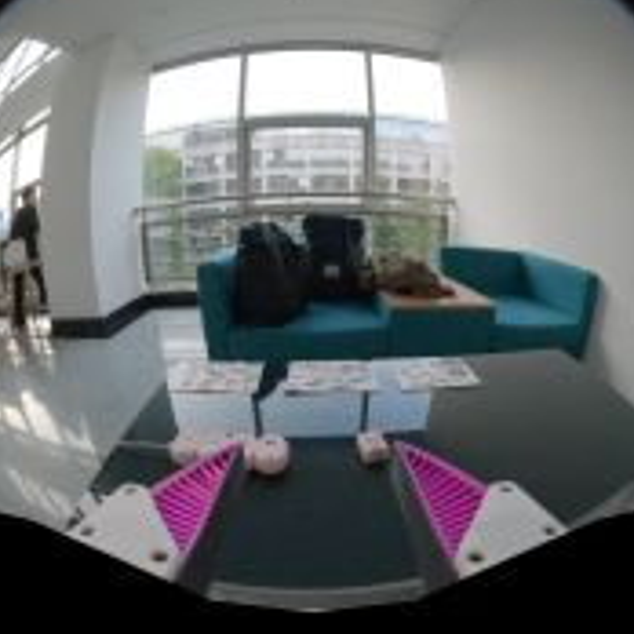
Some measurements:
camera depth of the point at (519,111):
1.47 meters
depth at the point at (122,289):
2.66 meters
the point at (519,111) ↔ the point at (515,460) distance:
2.23 meters
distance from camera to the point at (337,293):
1.50 meters
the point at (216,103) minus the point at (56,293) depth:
0.44 meters
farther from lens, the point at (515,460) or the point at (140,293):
the point at (140,293)
